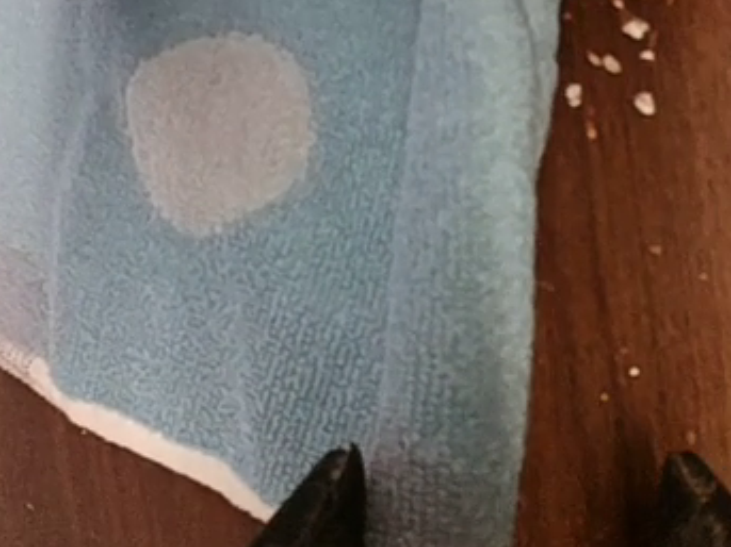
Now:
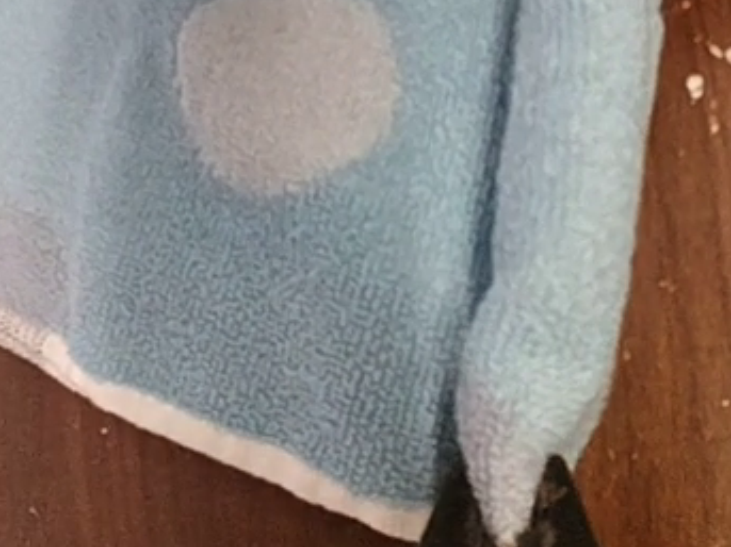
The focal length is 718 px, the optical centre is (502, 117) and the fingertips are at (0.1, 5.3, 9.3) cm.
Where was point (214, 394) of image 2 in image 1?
[165, 411]
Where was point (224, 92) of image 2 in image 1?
[163, 143]
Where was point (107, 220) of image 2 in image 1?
[74, 258]
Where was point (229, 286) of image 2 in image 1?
[176, 316]
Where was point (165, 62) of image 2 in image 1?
[118, 114]
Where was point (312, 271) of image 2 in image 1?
[237, 303]
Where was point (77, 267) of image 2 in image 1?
[53, 299]
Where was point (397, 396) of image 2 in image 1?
[299, 416]
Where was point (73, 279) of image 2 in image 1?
[51, 310]
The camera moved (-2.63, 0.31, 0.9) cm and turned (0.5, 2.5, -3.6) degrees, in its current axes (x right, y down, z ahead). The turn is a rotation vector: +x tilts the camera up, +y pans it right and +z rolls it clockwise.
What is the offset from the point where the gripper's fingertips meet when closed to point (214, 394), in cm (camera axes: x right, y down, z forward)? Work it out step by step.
In image 1: (165, 411)
Lens distortion: too large to triangulate
Estimated depth ~ 11.1 cm
Right of the camera ~ -5.0 cm
Down from the camera ~ 4.8 cm
Offset = (right, down, depth) - fingertips = (-5.0, 4.8, 11.1) - (0.1, 5.3, 9.3) = (-5.1, -0.5, 1.8) cm
Between the fingers? no
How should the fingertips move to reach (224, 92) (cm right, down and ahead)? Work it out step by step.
In image 1: (163, 143)
Lens distortion: too large to triangulate
Estimated depth ~ 13.0 cm
Right of the camera ~ -5.3 cm
Down from the camera ~ -0.5 cm
Offset = (right, down, depth) - fingertips = (-5.3, -0.5, 13.0) - (0.1, 5.3, 9.3) = (-5.4, -5.8, 3.7) cm
Between the fingers? no
